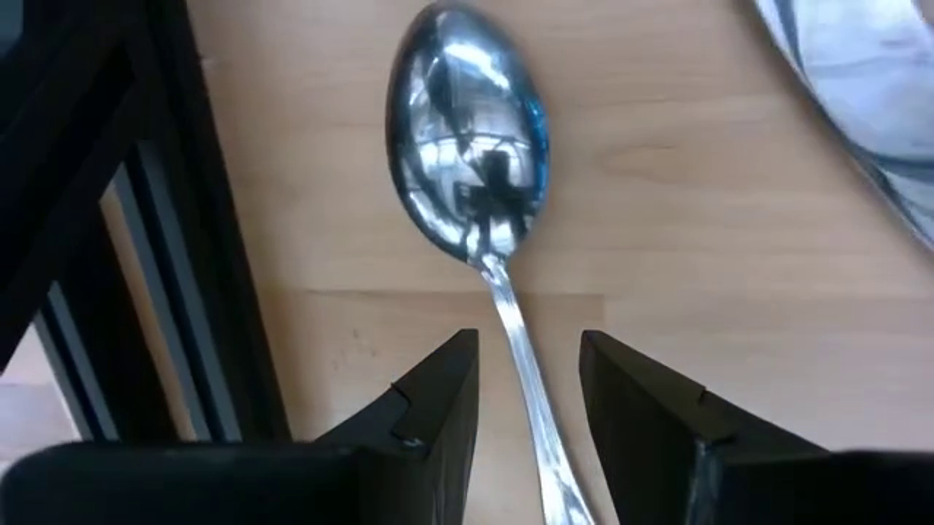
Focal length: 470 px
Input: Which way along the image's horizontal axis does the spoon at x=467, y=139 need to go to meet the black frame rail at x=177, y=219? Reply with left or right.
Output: Left.
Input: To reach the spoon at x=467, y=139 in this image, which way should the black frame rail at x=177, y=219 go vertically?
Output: Up.
